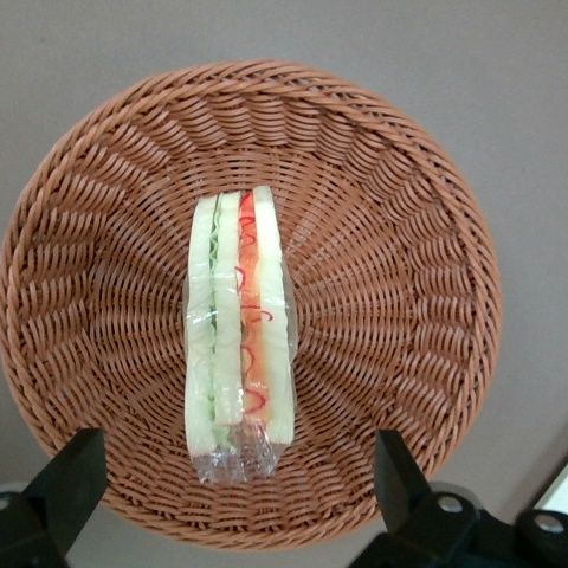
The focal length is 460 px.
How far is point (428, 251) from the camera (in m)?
0.282
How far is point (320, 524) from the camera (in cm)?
28.8
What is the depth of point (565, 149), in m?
0.301
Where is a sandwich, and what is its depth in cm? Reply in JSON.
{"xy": [237, 320], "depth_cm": 22.0}
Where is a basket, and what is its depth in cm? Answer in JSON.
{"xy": [393, 271], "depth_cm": 30.2}
